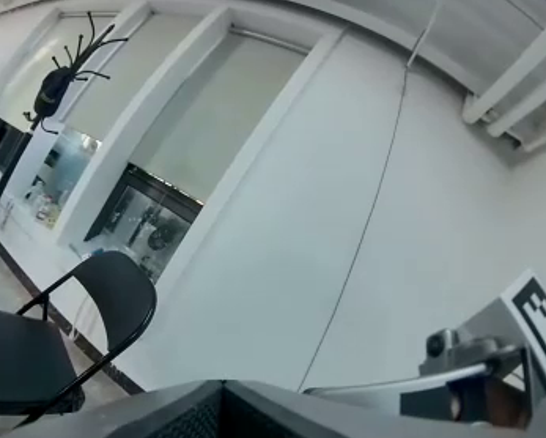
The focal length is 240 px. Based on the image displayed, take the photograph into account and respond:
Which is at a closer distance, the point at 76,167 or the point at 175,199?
the point at 175,199

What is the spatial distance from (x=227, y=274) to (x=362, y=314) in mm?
703

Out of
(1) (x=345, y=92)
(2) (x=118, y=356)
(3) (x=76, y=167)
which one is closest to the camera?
(2) (x=118, y=356)

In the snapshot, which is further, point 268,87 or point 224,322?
point 268,87

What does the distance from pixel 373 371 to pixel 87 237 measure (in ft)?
6.60

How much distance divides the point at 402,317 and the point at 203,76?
6.647 ft

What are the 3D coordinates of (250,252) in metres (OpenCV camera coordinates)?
(-0.108, 0.168, 1.184)

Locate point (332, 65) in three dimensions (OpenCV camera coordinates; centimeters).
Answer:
(41.8, -100.5, 150.0)

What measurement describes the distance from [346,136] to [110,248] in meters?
1.71

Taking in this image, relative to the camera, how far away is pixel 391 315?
1118 millimetres

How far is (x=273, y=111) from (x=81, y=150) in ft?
6.01

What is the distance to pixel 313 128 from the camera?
1367 mm

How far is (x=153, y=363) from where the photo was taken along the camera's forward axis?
39.90 inches

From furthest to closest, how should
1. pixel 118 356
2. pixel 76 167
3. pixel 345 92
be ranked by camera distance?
pixel 76 167 → pixel 345 92 → pixel 118 356

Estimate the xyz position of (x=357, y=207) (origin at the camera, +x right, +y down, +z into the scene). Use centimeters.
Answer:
(43.9, -6.6, 125.5)

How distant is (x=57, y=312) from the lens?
1032 mm

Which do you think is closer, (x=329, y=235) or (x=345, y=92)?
(x=329, y=235)

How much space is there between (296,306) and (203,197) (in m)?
0.84

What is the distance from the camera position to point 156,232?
156.7 cm

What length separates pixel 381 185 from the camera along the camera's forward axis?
4.227 feet

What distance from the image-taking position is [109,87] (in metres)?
1.62

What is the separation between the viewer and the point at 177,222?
1580mm

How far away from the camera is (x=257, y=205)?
49.06 inches
